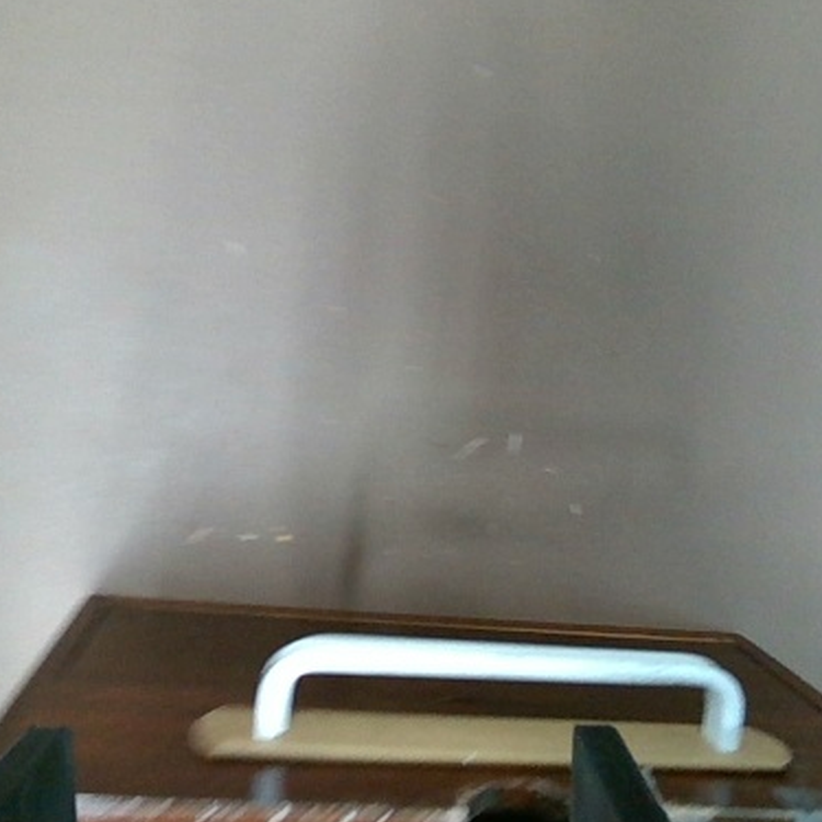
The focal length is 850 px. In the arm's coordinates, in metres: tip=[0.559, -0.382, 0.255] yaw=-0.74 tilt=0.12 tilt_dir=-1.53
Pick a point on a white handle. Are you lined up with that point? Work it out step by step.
White handle: at (538, 665)
Where the gripper would land: (310, 472)
Gap right in the image ≈ 0.072 m
Gap up in the image ≈ -0.034 m
Image right, in the arm's axes = (cos(yaw), sin(yaw)) = (cos(-0.74), sin(-0.74)) = (0.738, -0.674)
Image up, in the arm's axes = (-sin(yaw), cos(yaw)) = (0.674, 0.738)
Move = gap right × image right + gap up × image up = 0.072 × (0.738, -0.674) + (-0.034) × (0.674, 0.738) = (0.030, -0.074) m
Target = tip + move = (0.559, -0.382) + (0.030, -0.074) = (0.589, -0.456) m
Length of the move = √(0.030² + (-0.074)²) = 0.080 m
Lined up (within 0.02 m)? 0.080 ≥ 0.02, so no
